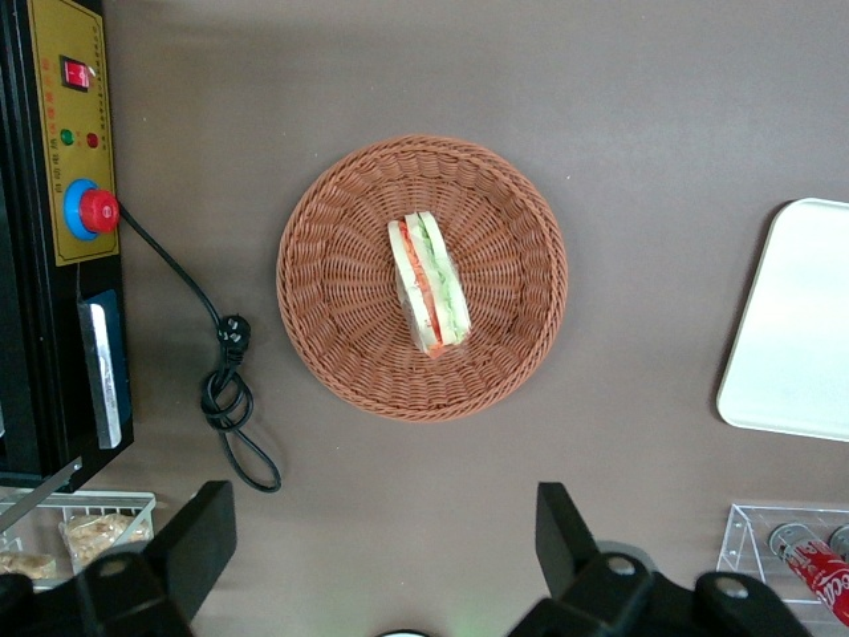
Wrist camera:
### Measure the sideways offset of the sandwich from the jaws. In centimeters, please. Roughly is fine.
right: 2

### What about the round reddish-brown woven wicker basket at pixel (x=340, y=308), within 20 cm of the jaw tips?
no

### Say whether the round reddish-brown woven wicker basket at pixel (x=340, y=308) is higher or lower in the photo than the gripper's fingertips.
higher

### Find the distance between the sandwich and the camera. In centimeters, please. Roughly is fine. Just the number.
48

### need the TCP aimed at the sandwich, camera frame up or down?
up

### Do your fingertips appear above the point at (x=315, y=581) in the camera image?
yes

